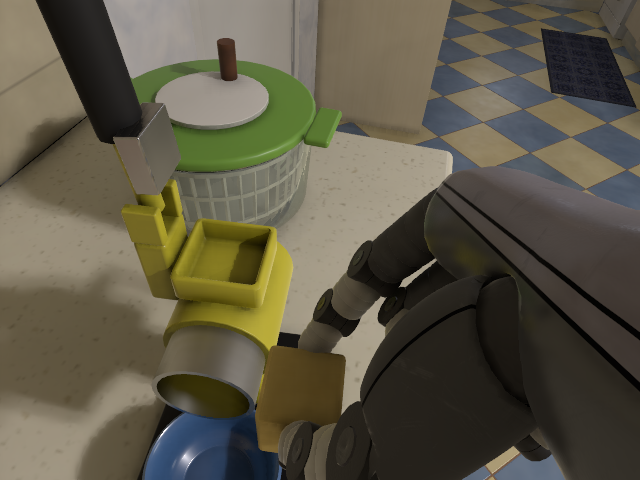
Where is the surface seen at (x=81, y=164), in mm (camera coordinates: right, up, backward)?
(-341, 108, -630)

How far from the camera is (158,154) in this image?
0.219 meters

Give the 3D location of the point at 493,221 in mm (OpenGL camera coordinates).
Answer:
(34, 4, -87)

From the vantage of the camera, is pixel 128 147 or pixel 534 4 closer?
pixel 128 147

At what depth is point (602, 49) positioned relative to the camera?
3375 millimetres

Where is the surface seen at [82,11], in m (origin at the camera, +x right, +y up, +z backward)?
(-0.092, 0.089, -0.171)

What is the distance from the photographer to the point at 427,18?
1988 mm

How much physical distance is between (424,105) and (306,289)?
201.0 cm

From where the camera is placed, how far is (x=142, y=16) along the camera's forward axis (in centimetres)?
81.6

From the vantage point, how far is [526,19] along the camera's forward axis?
3777 mm

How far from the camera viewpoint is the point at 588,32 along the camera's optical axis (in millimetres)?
3631

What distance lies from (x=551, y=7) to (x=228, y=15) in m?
4.002

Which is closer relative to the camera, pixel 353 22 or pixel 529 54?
pixel 353 22

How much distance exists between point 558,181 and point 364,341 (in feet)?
6.819

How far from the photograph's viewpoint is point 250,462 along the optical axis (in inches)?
13.53

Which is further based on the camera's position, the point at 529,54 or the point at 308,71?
the point at 529,54

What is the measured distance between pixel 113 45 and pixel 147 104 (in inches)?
1.48

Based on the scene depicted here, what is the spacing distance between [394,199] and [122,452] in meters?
0.431

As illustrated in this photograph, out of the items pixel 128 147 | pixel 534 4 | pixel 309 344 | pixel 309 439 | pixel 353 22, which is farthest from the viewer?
pixel 534 4

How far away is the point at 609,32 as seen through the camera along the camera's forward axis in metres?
3.657

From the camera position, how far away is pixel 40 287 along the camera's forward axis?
476mm

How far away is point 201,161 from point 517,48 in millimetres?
3580

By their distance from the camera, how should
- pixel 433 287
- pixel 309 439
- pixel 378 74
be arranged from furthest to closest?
1. pixel 378 74
2. pixel 433 287
3. pixel 309 439
